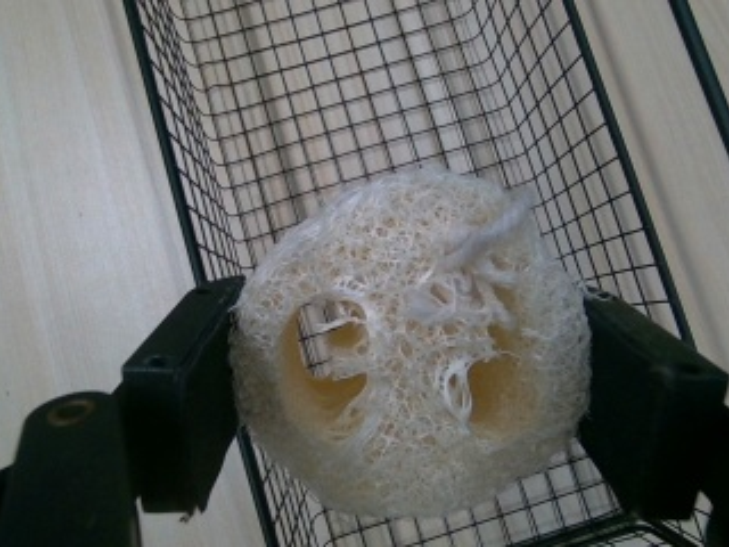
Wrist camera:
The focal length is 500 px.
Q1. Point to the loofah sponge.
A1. (413, 343)

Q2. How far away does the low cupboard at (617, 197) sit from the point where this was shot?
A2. Not in view

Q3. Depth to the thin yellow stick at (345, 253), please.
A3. Not in view

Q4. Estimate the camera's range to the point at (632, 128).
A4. 9.7 inches

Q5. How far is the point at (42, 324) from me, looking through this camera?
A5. 9.0 inches

